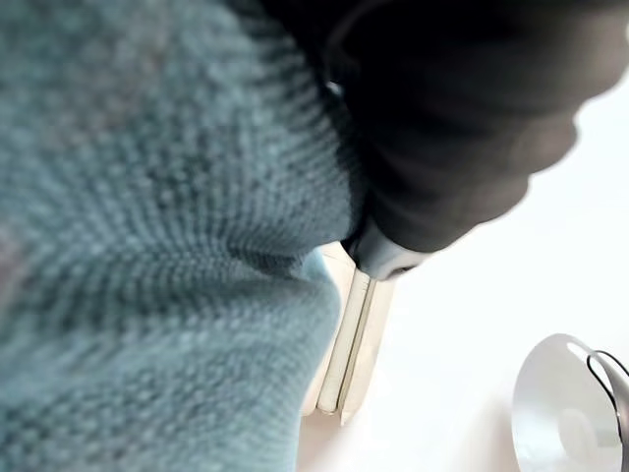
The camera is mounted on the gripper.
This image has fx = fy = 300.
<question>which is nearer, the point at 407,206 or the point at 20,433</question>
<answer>the point at 20,433</answer>
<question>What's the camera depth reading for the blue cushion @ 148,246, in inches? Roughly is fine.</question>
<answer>2 inches</answer>
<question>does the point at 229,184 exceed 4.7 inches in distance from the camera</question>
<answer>no</answer>
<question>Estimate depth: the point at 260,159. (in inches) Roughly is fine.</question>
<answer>2 inches</answer>
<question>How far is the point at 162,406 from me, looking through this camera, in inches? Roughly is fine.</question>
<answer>2 inches</answer>
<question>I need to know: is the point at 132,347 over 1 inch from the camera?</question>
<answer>yes</answer>
